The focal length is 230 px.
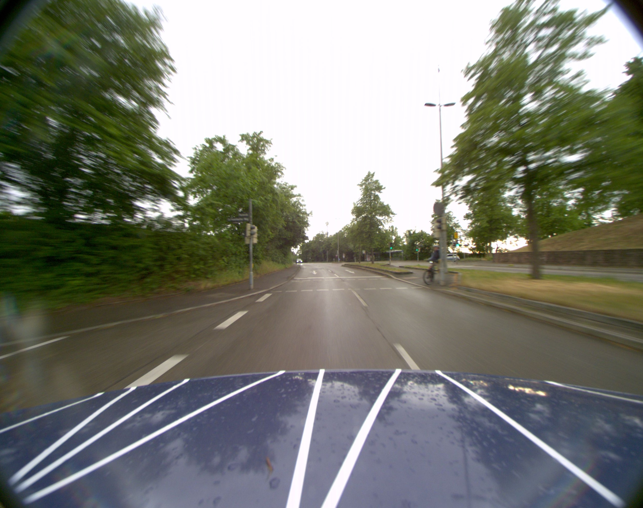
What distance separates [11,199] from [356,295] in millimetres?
12294

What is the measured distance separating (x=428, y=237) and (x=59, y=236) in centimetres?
5334

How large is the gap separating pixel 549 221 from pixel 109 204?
47118 mm

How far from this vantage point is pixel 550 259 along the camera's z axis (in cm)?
1995

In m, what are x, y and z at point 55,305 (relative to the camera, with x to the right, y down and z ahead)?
(-7.35, 1.35, 6.20)

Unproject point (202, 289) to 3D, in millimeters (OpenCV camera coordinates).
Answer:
(-5129, 1395, 9656)

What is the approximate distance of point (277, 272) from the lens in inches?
793

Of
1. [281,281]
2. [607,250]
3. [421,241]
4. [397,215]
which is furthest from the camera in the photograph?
[421,241]

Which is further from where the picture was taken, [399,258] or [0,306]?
[399,258]

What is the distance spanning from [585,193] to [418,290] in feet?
19.8

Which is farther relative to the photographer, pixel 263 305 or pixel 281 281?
pixel 281 281

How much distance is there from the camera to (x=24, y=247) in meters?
5.85

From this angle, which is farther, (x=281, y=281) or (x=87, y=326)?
(x=281, y=281)

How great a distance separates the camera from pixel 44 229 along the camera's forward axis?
251 inches

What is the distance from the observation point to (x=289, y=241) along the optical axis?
1248 inches

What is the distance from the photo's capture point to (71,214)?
7.03 metres

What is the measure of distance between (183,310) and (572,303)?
34.5 ft

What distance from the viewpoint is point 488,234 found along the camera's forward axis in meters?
34.5

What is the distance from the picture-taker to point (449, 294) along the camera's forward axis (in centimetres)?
824

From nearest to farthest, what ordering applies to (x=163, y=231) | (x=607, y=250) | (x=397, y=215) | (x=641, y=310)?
(x=641, y=310) < (x=163, y=231) < (x=607, y=250) < (x=397, y=215)

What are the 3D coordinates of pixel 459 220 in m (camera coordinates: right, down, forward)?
(28.25, -7.50, 46.51)

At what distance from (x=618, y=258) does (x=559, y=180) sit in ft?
50.3

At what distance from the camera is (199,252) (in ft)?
32.9
